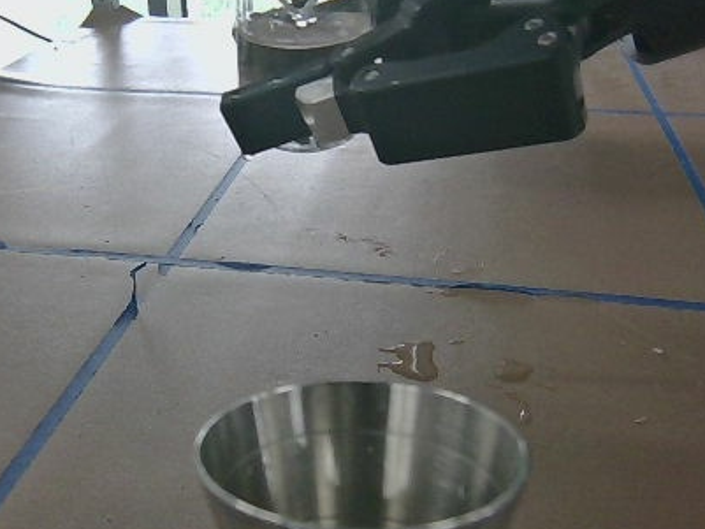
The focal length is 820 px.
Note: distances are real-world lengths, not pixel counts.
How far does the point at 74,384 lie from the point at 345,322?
16.9 cm

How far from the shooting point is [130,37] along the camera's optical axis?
3.898 ft

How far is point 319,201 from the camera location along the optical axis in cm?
68.4

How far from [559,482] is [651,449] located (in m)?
0.057

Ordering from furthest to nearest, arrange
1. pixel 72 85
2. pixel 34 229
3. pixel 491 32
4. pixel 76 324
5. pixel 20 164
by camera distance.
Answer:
pixel 72 85 → pixel 20 164 → pixel 34 229 → pixel 76 324 → pixel 491 32

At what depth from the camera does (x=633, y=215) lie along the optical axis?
663 mm

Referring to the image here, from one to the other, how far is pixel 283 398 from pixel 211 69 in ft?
2.838

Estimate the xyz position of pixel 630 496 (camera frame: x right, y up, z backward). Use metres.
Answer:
(0.129, -0.108, -0.388)

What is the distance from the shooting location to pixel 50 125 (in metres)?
0.847

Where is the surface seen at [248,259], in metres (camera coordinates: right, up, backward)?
(-0.076, 0.004, -0.591)

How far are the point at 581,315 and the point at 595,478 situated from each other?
0.151m

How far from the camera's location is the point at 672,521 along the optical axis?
0.375 meters

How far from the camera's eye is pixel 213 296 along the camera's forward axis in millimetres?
545

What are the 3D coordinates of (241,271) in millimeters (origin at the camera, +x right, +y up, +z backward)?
(-79, -5, -576)

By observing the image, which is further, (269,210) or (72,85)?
(72,85)

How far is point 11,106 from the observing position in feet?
2.977

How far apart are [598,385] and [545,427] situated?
0.052m

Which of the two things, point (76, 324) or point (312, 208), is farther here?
point (312, 208)

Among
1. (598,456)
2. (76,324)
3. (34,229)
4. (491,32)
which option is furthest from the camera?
(34,229)

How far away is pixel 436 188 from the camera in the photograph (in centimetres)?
70.7

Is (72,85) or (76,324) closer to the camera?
(76,324)

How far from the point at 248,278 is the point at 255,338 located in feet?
0.252

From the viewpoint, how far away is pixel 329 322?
1.701ft
